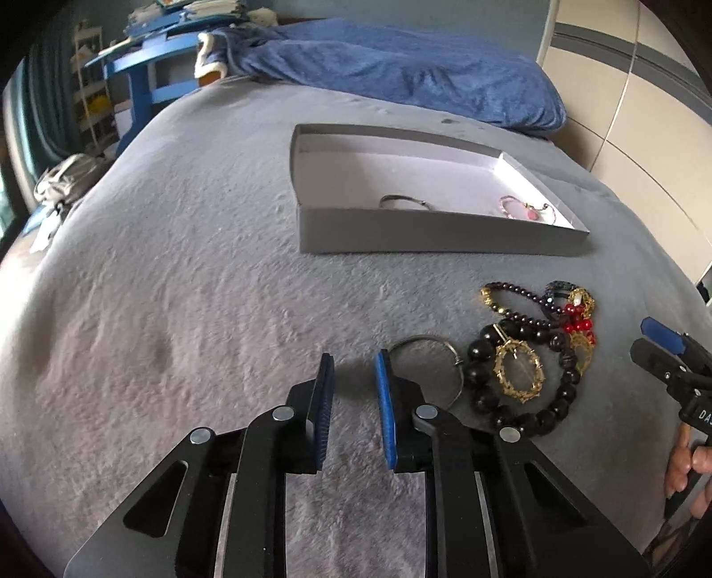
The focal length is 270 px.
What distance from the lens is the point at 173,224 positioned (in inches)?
6.92

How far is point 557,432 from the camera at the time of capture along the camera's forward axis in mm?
111

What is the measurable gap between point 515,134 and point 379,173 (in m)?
0.806

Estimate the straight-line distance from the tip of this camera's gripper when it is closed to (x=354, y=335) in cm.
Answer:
1.8

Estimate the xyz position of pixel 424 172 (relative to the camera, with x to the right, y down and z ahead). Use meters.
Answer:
(0.078, -0.139, 0.285)

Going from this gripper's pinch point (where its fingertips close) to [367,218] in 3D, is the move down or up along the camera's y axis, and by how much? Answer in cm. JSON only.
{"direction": "up", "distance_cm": 7.9}

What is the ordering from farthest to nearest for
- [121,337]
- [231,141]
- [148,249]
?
1. [231,141]
2. [148,249]
3. [121,337]

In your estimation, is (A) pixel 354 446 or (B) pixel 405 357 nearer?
(A) pixel 354 446

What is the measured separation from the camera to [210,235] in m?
0.175

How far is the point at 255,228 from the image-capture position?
7.34 inches

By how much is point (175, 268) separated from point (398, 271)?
0.149m

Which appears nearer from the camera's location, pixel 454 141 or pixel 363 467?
pixel 363 467

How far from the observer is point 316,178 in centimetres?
24.1

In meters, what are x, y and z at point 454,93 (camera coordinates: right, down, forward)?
(0.339, -0.693, 0.714)

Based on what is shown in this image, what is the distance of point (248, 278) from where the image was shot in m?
0.156

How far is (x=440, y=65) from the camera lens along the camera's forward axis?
706mm

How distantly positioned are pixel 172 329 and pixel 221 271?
4.9cm

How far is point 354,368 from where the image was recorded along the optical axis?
130mm

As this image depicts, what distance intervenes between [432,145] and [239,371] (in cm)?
32.9

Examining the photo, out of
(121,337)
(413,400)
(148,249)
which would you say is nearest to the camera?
(413,400)

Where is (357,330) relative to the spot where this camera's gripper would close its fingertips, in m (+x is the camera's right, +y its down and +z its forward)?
(0.001, -0.016, 0.014)

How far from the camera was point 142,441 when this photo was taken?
0.272ft

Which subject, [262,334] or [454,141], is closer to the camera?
[262,334]

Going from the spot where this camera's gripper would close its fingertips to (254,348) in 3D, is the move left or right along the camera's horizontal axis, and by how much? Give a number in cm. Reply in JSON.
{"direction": "left", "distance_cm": 5.1}

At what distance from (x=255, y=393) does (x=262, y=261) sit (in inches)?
3.35

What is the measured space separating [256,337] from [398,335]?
75mm

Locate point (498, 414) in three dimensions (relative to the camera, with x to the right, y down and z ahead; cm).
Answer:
(7.0, 5.9, 11.2)
